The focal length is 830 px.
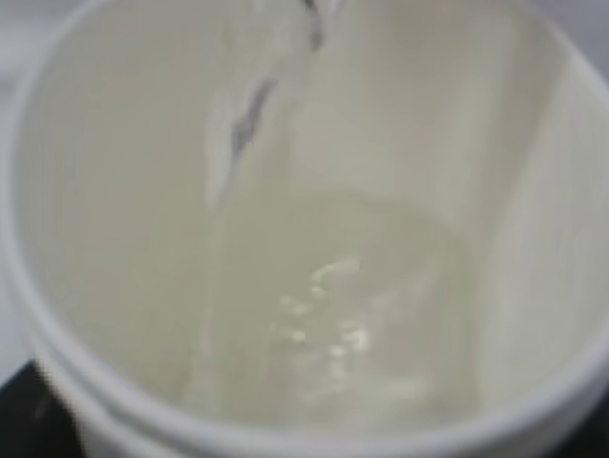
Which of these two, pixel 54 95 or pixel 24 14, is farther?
pixel 24 14

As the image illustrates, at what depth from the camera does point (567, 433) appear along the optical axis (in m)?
0.087

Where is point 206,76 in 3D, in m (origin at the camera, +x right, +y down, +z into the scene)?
(-0.013, -0.020, 0.110)

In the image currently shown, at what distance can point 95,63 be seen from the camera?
0.097 m

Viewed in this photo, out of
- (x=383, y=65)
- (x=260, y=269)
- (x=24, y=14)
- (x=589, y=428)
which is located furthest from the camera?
(x=24, y=14)

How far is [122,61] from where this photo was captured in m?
0.101

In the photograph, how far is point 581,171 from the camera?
0.091 m

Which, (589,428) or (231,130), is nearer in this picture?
(589,428)

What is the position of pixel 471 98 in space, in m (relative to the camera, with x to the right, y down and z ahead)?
(0.022, -0.017, 0.108)

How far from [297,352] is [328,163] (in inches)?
1.51

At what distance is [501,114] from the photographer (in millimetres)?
104

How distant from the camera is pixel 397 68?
11.2 centimetres

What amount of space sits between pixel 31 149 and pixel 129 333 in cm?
4.0

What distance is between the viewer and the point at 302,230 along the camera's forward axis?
0.435ft

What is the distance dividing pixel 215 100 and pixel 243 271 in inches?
1.33

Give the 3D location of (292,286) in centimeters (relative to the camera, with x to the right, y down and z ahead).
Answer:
(-0.2, 1.0, 13.9)

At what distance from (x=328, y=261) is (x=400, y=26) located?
0.044m

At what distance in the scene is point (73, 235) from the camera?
0.327ft

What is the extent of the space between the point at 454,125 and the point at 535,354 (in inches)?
1.26

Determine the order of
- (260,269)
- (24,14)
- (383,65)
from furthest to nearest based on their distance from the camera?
(24,14) → (260,269) → (383,65)

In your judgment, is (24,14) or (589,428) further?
(24,14)

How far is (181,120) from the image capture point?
11.2 cm

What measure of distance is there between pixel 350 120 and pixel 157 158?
28 mm
